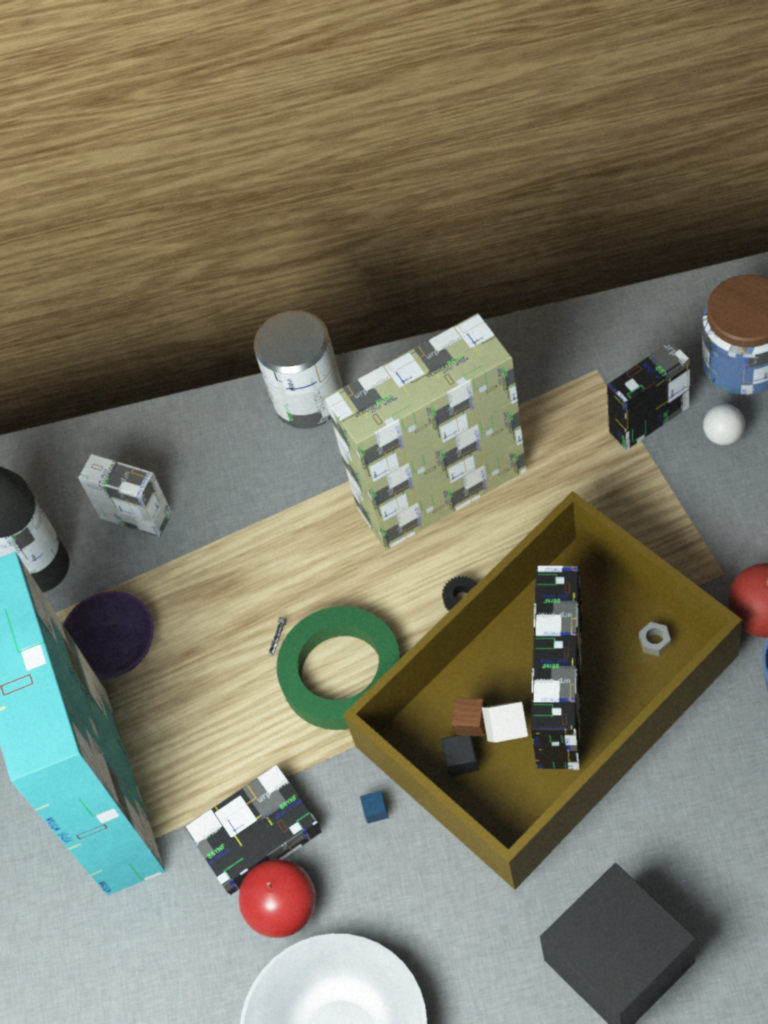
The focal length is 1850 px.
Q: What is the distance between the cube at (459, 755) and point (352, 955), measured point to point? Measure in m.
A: 0.20
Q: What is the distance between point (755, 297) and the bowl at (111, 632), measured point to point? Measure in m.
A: 0.70
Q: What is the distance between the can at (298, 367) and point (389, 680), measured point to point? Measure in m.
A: 0.33
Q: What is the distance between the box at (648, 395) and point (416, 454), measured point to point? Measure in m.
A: 0.24
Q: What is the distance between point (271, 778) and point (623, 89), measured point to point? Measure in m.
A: 0.84
